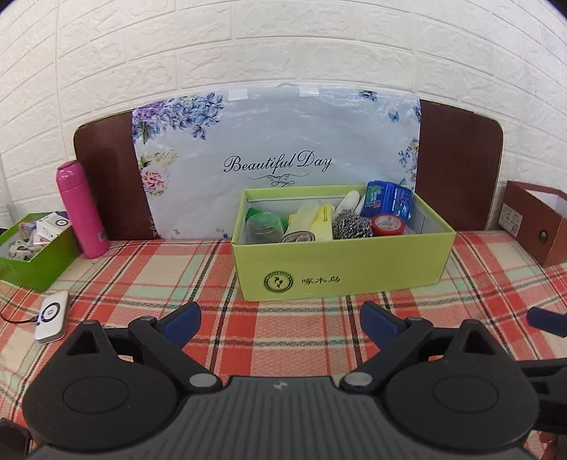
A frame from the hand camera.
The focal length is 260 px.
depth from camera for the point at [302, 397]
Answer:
5.6 centimeters.
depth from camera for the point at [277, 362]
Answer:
25.2 centimeters.
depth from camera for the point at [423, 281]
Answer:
32.2 centimeters.
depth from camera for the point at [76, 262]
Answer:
41.9 centimeters.
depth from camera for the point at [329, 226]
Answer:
34.1 centimeters.
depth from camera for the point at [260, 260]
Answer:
28.8 centimeters.
